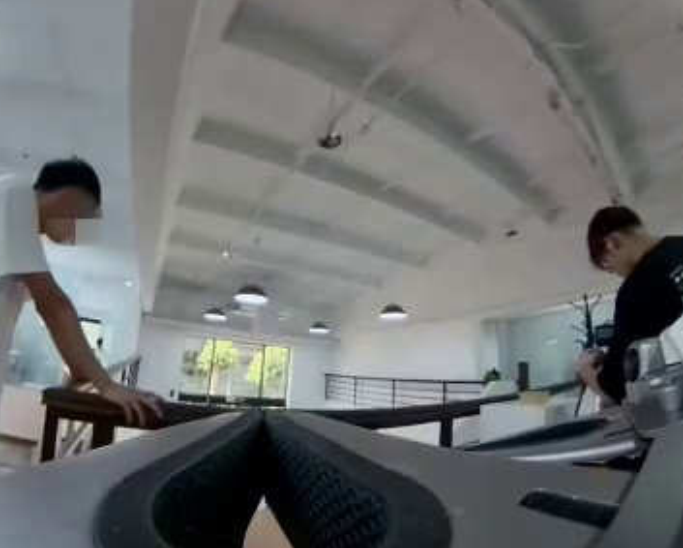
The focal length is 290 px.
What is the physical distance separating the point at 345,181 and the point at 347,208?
0.732 m

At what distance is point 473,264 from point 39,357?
7413mm

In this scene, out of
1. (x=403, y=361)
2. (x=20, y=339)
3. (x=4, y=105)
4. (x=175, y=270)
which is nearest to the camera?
(x=4, y=105)

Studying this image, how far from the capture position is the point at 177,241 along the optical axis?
4.548 metres

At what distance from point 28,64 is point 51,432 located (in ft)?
11.124

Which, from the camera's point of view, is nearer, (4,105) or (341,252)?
(4,105)

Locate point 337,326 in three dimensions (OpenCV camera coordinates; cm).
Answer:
(-6.6, 118.0, 667.0)

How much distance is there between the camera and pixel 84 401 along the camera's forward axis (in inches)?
18.94

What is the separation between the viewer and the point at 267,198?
397.2 cm

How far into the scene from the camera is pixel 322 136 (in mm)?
2086

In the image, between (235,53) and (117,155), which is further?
(117,155)

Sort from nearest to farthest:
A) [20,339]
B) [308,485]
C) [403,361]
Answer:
[308,485] < [20,339] < [403,361]

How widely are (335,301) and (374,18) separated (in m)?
5.563

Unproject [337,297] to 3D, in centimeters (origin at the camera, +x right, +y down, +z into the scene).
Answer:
(-7.8, 52.9, 675.9)

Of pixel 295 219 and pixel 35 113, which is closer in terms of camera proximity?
pixel 35 113

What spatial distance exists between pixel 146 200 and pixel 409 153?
2894 mm

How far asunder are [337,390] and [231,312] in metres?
2.818

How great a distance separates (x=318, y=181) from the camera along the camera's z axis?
3.518 m

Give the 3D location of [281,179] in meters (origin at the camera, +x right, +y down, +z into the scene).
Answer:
(-0.742, -1.248, 3.663)

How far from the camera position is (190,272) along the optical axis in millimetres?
5268

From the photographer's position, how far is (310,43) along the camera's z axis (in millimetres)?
1989

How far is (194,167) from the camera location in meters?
3.269

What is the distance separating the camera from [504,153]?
10.904 ft
